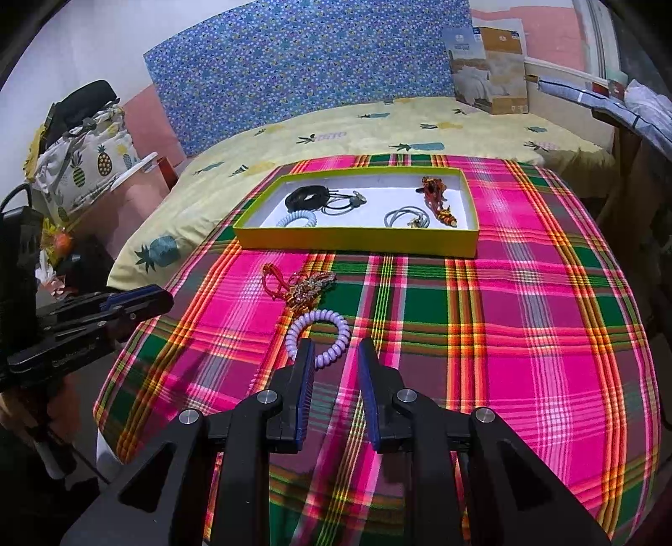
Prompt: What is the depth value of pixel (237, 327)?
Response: The depth is 23.2 centimeters.

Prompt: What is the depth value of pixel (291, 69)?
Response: The depth is 104.3 centimeters.

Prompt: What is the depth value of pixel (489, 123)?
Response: The depth is 81.3 centimeters.

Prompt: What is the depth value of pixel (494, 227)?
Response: The depth is 25.5 centimeters.

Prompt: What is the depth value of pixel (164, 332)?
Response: The depth is 24.4 centimeters.

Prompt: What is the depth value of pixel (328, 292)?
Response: The depth is 23.9 centimeters.

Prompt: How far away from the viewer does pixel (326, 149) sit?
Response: 76.5 centimeters from the camera.

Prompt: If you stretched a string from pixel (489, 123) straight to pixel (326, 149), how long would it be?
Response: Roughly 74.2 centimeters.

